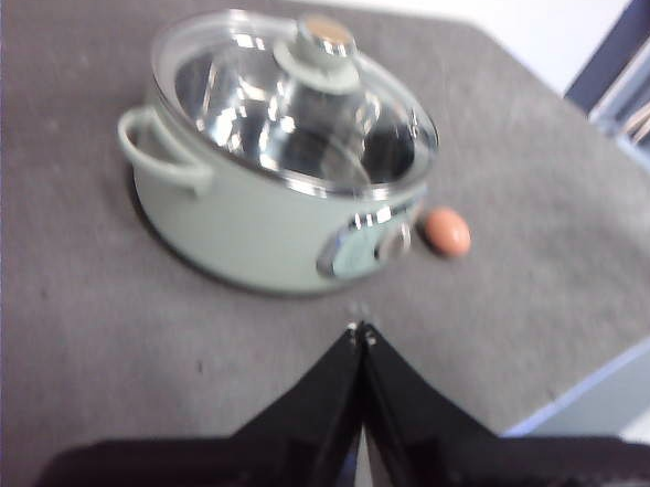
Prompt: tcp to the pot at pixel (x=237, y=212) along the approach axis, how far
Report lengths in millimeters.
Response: roughly 219 mm

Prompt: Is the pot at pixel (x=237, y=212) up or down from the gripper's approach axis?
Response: down

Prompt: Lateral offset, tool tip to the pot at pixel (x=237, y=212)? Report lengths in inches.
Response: 3.4 in left

